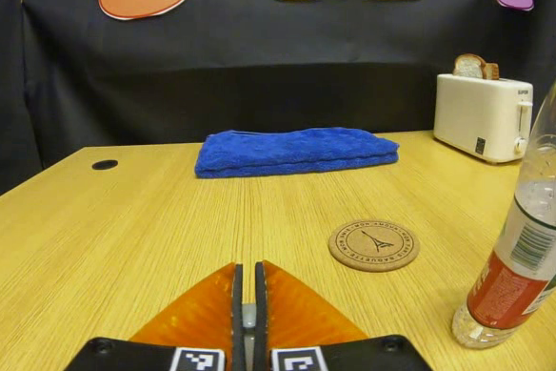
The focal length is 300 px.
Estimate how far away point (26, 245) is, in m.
0.258
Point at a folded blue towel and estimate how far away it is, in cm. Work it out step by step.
Position in the image: (296, 151)
Edge pixels: (198, 155), (398, 146)
Apparent size = sqrt((398 - 198)^2 + (155 - 146)^2) = 200 px
Physical size: about 33.4 cm
Distance from the camera = focal length * physical size / apparent size = 300 * 33.4 / 200 = 50.1 cm
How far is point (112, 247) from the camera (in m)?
0.275
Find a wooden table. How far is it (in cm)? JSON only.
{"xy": [75, 242], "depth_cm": 27.6}
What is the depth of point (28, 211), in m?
0.339
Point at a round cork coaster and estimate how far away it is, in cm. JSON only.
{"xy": [373, 245], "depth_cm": 25.6}
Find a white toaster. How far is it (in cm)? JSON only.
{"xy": [484, 117], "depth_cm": 40.5}
